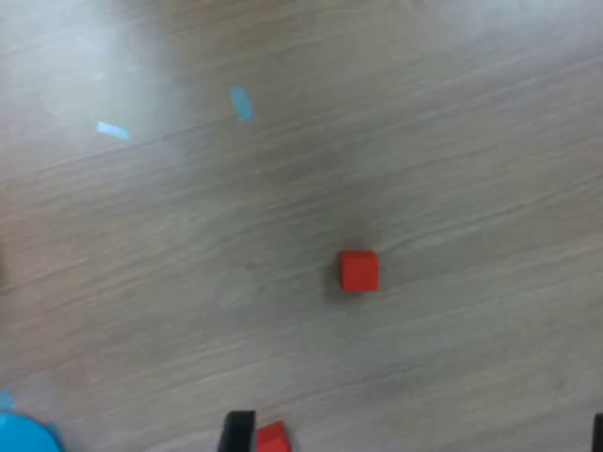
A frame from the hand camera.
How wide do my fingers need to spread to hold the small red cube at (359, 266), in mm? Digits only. 27
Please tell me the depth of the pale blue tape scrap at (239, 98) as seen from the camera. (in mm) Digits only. 414
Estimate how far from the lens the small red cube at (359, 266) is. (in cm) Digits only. 41.1
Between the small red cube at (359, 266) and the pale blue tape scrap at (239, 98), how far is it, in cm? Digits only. 14.8
